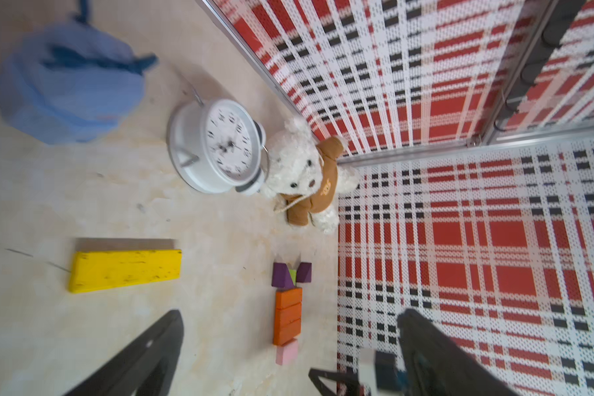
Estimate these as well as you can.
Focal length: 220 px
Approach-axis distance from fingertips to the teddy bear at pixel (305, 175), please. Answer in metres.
0.296 metres.
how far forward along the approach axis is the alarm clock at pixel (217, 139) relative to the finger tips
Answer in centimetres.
20.8 centimetres.
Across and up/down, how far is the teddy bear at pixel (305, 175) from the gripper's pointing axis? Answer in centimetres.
2.8 centimetres right / 5.6 centimetres down.
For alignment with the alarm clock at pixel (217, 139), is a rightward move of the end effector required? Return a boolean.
False
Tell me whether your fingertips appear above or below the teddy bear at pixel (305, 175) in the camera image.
Below.
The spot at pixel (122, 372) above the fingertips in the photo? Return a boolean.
False.
